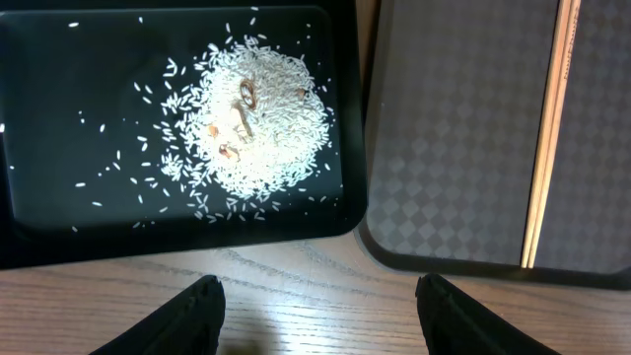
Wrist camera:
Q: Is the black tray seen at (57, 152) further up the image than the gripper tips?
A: Yes.
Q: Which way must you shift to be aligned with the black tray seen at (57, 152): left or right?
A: left
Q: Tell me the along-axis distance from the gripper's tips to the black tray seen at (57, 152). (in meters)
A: About 0.153 m, forward only.
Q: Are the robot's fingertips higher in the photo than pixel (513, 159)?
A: No.
